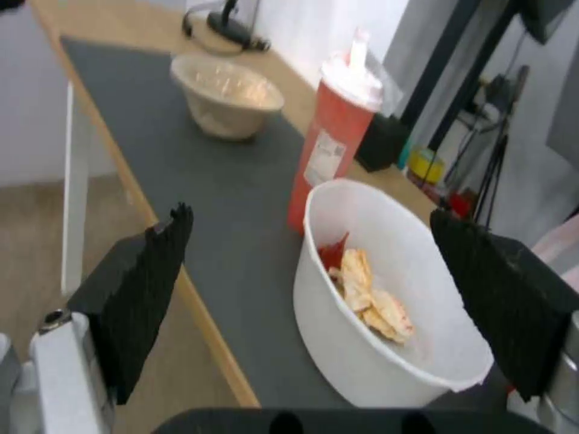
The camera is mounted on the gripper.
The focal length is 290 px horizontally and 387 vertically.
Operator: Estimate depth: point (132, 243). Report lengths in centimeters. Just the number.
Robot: 9.3
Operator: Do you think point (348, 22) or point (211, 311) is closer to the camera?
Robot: point (211, 311)
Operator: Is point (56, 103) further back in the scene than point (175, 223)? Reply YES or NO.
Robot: YES.
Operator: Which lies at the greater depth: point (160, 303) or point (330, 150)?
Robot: point (330, 150)
